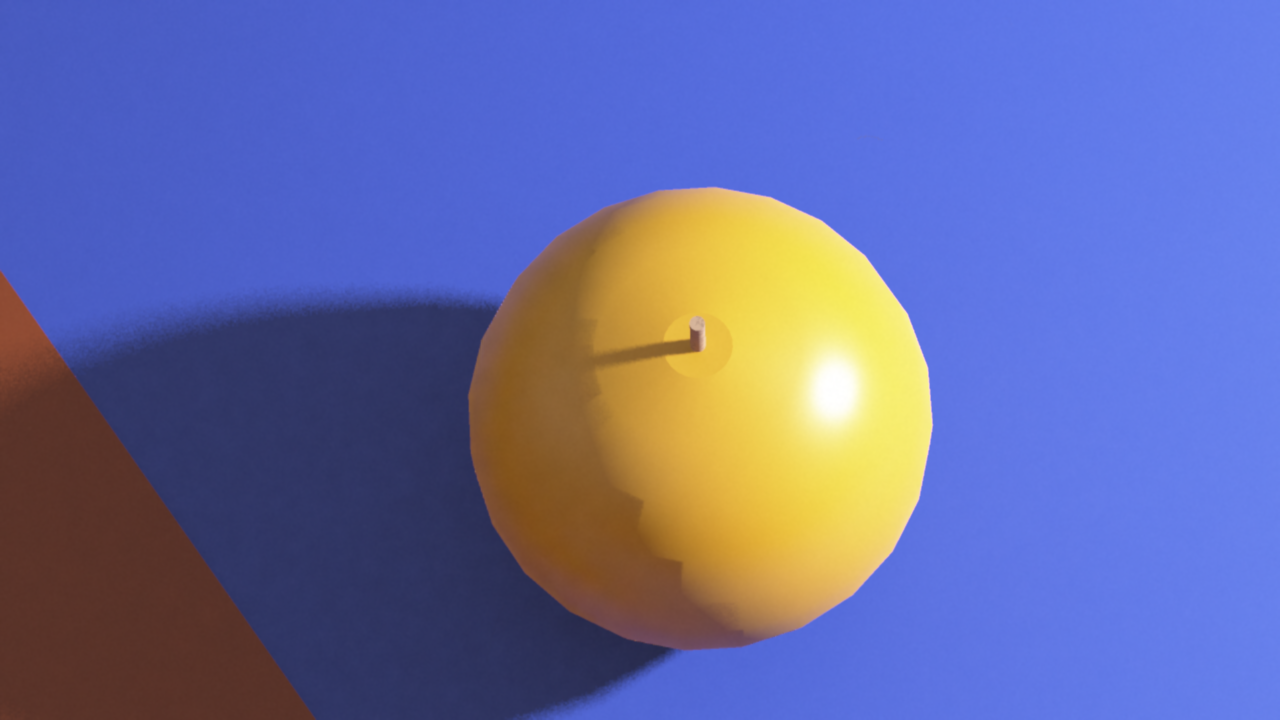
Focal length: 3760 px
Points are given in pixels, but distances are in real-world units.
Question: Could you work out the distance between pixel (815,6) and pixel (512,459)?
Answer: Approximately 14 cm.

Question: Please identify which of pixel (815,6) and pixel (793,311) is nearest the camera.
Answer: Pixel (793,311).

Question: Estimate how far from the lens pixel (1243,704) is.
Answer: Approximately 67 cm.

Question: How far from the camera would you say pixel (512,459) is?
Answer: Approximately 63 cm.

Question: How far back from the lens is pixel (465,85)?
Answer: Approximately 72 cm.

Question: is pixel (1147,580) further away than 100 cm from cam
Answer: No.

